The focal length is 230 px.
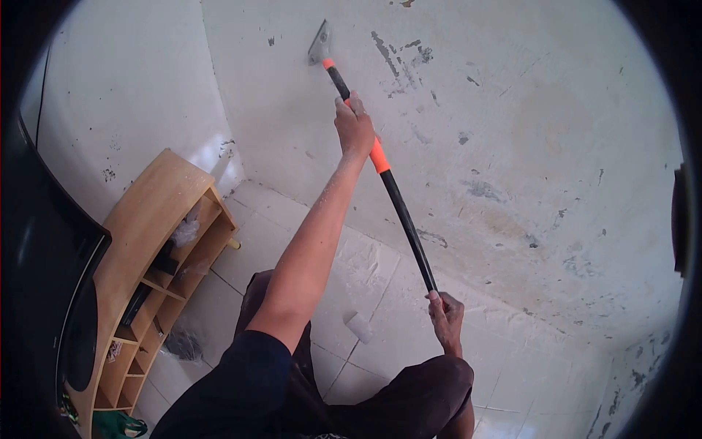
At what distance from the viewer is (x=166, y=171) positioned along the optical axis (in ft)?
1.567

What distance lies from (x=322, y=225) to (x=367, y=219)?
0.476 metres

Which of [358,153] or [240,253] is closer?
[358,153]

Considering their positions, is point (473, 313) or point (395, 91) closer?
point (395, 91)

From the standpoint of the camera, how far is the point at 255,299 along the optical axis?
35.2 cm

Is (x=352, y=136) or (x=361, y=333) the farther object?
(x=361, y=333)

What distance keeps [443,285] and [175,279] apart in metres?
0.953

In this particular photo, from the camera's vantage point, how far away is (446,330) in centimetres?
39.1

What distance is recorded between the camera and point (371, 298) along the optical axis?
73.5 centimetres

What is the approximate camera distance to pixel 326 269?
33.0cm

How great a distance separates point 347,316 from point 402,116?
2.000 feet

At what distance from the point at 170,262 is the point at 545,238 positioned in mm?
1022

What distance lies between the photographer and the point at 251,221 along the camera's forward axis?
2.837ft

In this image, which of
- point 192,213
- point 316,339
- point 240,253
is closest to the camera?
point 192,213

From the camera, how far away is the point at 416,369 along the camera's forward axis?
1.057ft

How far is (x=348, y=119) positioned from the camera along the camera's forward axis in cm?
35.4

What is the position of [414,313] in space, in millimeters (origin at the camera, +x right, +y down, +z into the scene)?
(238, 324, 715)

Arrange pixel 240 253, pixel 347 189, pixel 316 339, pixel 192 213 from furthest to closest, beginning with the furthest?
pixel 240 253, pixel 316 339, pixel 192 213, pixel 347 189

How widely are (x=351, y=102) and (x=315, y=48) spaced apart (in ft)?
0.532

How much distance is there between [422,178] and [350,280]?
430 millimetres

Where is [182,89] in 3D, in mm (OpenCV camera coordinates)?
(-521, -417, 480)

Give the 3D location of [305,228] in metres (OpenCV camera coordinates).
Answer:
(-0.061, 0.012, 0.332)

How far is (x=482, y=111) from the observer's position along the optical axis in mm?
316
